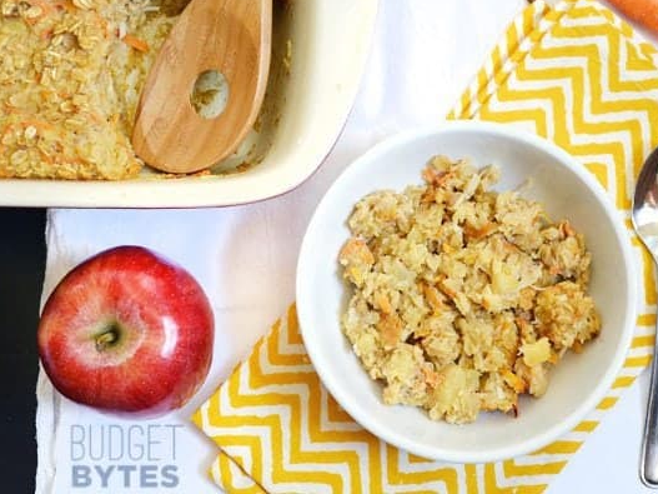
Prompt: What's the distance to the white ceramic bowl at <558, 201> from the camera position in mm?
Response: 644 mm

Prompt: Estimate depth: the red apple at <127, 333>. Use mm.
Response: 633 mm

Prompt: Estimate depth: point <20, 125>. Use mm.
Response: 614 mm

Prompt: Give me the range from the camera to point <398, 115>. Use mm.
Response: 684 mm

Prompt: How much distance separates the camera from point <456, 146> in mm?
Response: 642 mm

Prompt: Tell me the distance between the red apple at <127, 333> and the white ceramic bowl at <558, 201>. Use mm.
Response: 208 mm

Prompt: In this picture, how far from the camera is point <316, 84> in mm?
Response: 608 mm

